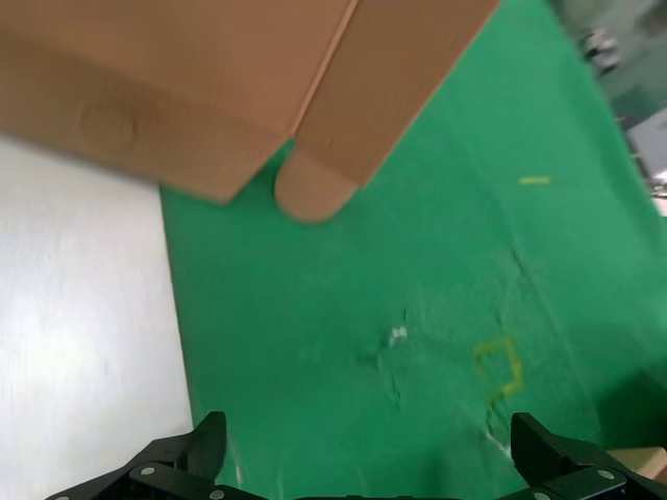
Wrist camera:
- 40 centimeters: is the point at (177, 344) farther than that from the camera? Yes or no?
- No.
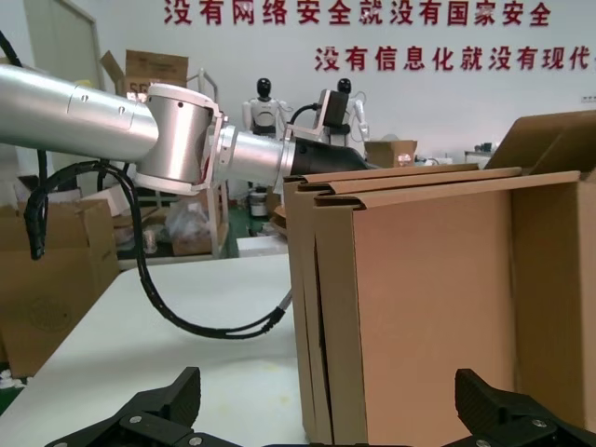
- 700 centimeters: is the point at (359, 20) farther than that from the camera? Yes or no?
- No.
